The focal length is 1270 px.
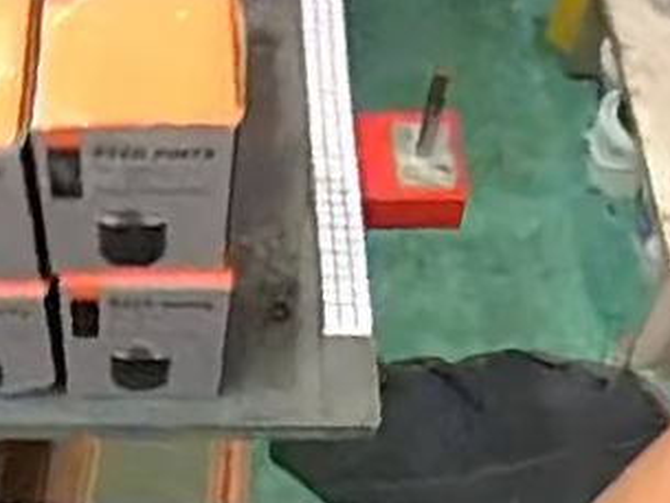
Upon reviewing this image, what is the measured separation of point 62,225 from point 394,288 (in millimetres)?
1126

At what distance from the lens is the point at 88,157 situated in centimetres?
55.9

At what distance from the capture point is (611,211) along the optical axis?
1.897 m

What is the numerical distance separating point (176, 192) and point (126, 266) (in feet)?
0.218

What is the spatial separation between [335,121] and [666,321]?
103.7cm

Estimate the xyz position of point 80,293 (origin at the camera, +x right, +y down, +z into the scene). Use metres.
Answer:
(-0.130, 0.021, 0.643)

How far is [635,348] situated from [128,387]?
1.186 metres

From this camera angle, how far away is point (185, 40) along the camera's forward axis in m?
0.573

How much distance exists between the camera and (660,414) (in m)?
1.740

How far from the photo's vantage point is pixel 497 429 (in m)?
1.653

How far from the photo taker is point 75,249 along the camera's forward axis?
24.39 inches

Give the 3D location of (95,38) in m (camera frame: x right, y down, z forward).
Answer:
(-0.107, -0.095, 0.565)

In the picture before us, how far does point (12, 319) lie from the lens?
65.6cm

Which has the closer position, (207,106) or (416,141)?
(207,106)

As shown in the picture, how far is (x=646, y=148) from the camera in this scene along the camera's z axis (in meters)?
1.841

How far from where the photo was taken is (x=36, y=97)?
1.786 ft

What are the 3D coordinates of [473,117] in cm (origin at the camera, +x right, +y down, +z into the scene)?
(20.7, -20.3, 197.6)

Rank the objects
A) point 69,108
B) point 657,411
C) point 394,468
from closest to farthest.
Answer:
point 69,108, point 394,468, point 657,411

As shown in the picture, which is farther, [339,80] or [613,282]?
[613,282]

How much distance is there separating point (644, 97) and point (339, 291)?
111.4 centimetres

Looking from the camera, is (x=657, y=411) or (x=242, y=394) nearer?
(x=242, y=394)

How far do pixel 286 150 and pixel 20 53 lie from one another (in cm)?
32.9

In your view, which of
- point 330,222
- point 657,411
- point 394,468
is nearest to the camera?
point 330,222
